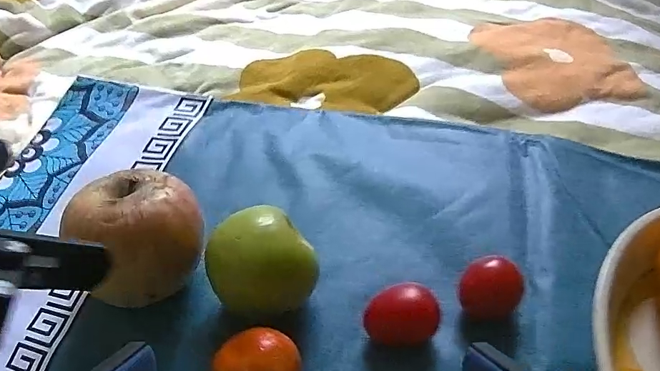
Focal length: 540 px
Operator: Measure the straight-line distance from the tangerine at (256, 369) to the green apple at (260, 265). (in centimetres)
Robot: 5 centimetres.
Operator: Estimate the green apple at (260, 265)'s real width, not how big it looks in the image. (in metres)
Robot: 0.05 metres.
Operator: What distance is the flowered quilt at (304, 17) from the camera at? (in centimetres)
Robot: 89 centimetres.
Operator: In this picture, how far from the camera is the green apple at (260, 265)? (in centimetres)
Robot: 24 centimetres.
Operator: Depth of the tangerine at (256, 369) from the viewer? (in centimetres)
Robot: 21 centimetres.
